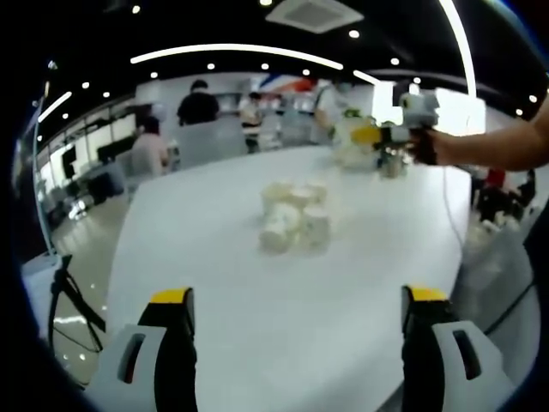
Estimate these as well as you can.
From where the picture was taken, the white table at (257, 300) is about 10.1 in away.
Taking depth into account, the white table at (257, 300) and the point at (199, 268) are 5.5 in apart.
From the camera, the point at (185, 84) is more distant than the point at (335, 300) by 116.1 in.
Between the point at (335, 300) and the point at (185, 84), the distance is 207.3 in.
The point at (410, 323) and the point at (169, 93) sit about 208.2 in from each other.
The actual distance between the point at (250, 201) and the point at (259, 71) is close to 207.1 in.
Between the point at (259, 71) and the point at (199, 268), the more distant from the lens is the point at (259, 71).
